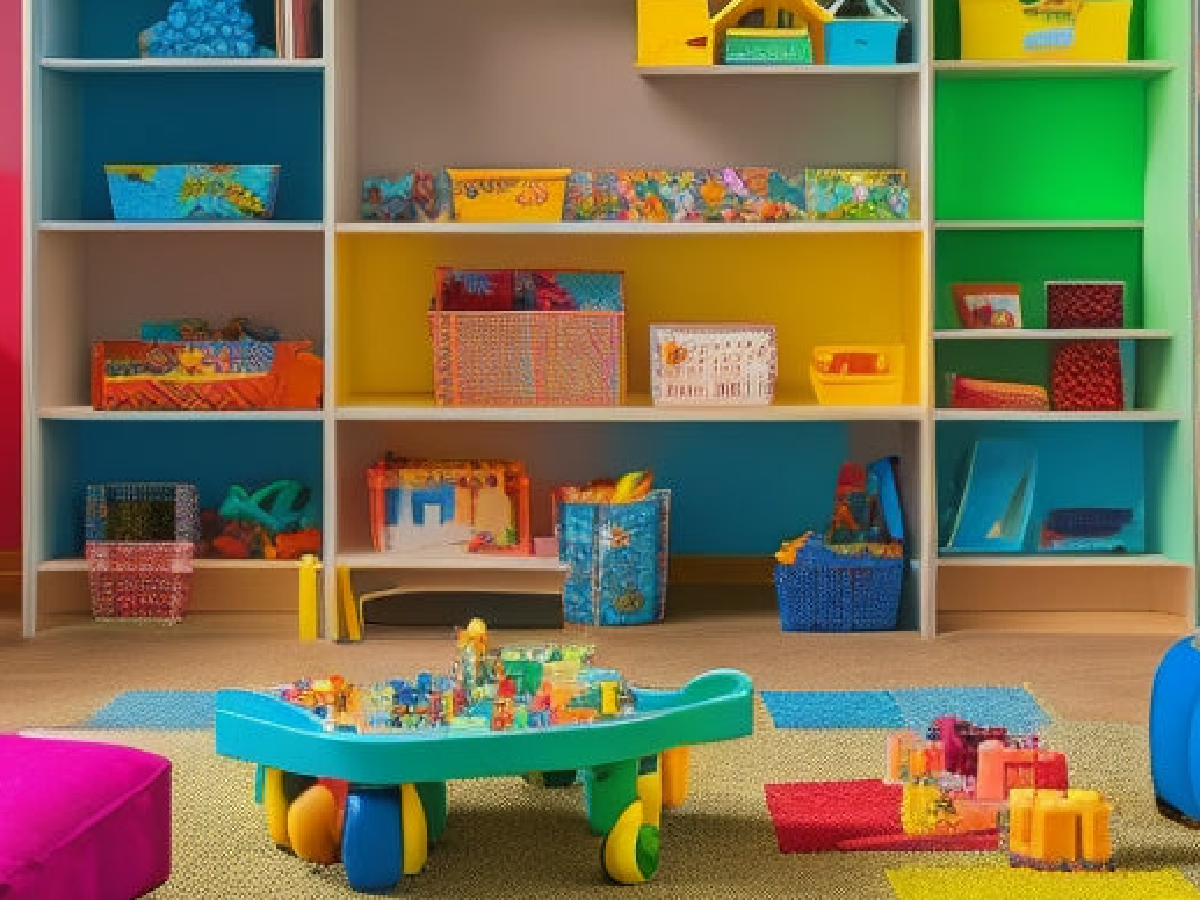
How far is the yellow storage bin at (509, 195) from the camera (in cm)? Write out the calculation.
Edges: (449, 195), (566, 195)
Actual size ~ 30.2 cm
Size in pixels = 566 - 449 = 117 px
Focal length ~ 2200 px
Distance = focal length * actual size / size in pixels = 2200 * 30.2 / 117 = 567.9 cm
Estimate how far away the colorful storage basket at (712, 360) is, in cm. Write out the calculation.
Edges: (648, 365), (777, 365)
Actual size ~ 32.9 cm
Size in pixels = 777 - 648 = 129 px
Distance = focal length * actual size / size in pixels = 2200 * 32.9 / 129 = 561.1 cm
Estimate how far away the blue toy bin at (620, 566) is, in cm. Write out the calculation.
Edges: (611, 498), (611, 627)
Actual size ~ 32.7 cm
Size in pixels = 627 - 498 = 129 px
Distance = focal length * actual size / size in pixels = 2200 * 32.7 / 129 = 557.7 cm
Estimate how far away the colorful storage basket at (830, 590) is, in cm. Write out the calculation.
Edges: (772, 583), (904, 583)
Actual size ~ 33.1 cm
Size in pixels = 904 - 772 = 132 px
Distance = focal length * actual size / size in pixels = 2200 * 33.1 / 132 = 551.7 cm
